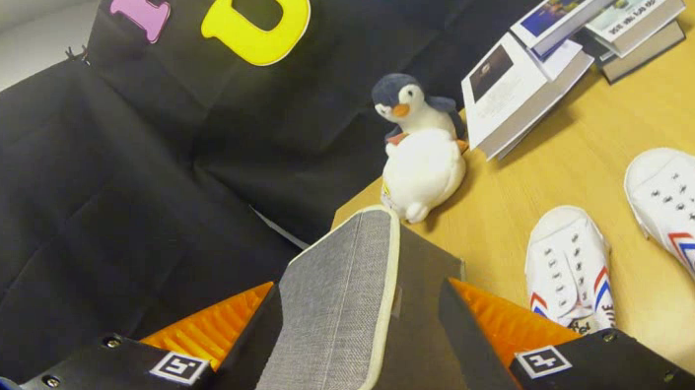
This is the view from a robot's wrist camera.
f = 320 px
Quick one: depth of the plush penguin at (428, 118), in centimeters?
around 61.0 centimeters
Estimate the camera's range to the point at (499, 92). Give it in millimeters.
around 473 millimeters
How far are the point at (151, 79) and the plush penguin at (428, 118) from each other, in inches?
around 39.8 inches
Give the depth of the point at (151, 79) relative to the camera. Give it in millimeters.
around 969 millimeters
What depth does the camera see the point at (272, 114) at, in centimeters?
around 96.1 centimeters
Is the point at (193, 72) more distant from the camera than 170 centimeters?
no
